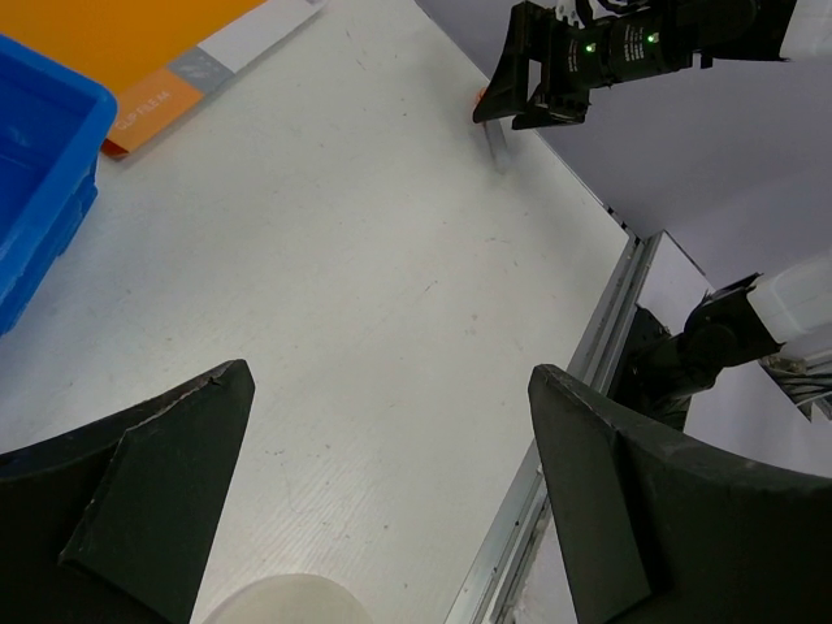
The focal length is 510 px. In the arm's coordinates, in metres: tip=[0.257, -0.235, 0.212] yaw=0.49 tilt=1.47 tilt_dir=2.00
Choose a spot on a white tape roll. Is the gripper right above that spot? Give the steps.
White tape roll: pixel (280, 602)
Spot straight below the gripper: (224, 503)
Error right in the picture ≈ 0.041 m
Error up in the picture ≈ -0.048 m
Picture right, in the arm's axes = (cos(yaw), sin(yaw)) = (cos(0.49), sin(0.49)) = (0.882, 0.471)
Picture up, in the arm's axes = (-sin(yaw), cos(yaw)) = (-0.471, 0.882)
Move = error right · picture right + error up · picture up = 0.041 · (0.882, 0.471) + (-0.048) · (-0.471, 0.882) = (0.059, -0.023) m
Goal = tip + move = (0.257, -0.235) + (0.059, -0.023) = (0.316, -0.258) m
Length of the move = √(0.059² + (-0.023)²) = 0.063 m
Lined up (within 0.02 m)? 0.063 ≥ 0.02, so no
